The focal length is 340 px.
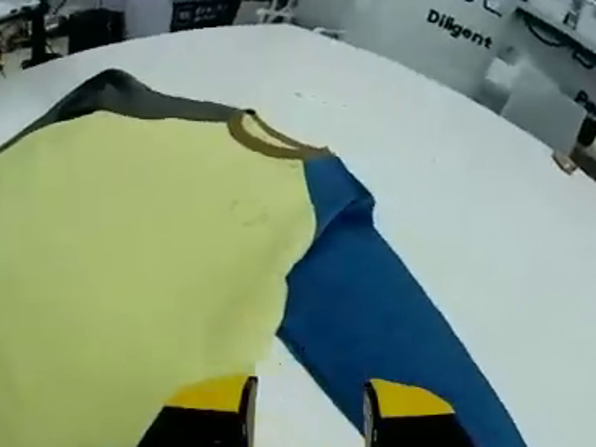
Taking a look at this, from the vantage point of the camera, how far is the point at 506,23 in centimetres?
137.8

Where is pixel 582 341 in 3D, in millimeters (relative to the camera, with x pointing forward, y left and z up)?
(261, -313, -130)

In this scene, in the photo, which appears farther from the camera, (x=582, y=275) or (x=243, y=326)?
(x=582, y=275)

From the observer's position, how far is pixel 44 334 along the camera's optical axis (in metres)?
0.167

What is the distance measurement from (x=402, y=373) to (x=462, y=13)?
2.635m

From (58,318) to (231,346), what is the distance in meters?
0.120

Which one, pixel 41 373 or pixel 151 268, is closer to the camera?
pixel 41 373

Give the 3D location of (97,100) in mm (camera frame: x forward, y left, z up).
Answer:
(364, 258, 158)

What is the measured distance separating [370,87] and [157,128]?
0.469 meters

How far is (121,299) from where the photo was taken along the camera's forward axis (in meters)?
0.203

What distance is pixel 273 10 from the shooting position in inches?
87.89

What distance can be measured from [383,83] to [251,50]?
311 millimetres

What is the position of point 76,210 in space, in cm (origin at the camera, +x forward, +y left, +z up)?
(24.8, 18.9, 1.1)

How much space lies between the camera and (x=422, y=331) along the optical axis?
0.795 ft

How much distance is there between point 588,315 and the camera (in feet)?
0.966

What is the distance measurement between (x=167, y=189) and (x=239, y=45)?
57.3 centimetres

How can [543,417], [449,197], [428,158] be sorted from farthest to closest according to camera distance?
[428,158] → [449,197] → [543,417]

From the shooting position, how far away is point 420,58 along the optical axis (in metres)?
2.280

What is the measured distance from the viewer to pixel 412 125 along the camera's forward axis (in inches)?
22.09

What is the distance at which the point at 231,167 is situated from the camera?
0.335m

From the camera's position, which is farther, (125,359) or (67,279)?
(67,279)

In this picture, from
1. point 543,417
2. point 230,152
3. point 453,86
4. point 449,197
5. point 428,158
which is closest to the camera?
point 543,417

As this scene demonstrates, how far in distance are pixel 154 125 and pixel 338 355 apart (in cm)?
31.8
